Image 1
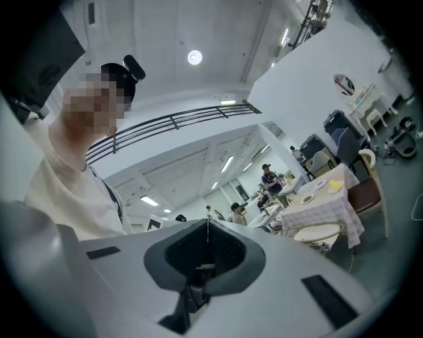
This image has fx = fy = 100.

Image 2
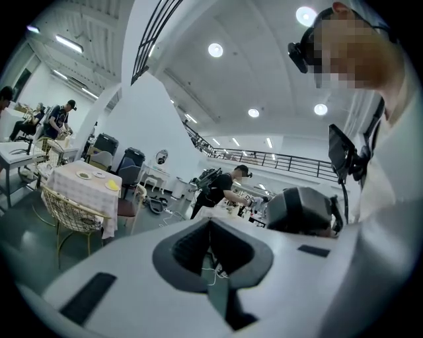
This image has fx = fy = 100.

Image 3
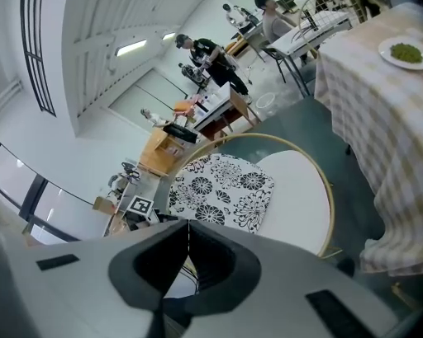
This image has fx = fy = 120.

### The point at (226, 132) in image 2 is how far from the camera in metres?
Maybe 6.70 m.

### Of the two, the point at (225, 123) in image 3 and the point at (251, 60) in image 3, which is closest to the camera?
I'd say the point at (225, 123) in image 3.

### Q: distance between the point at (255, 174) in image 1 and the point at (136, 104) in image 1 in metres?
Estimated: 7.03 m.

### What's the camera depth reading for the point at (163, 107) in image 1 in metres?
Maybe 2.89 m.

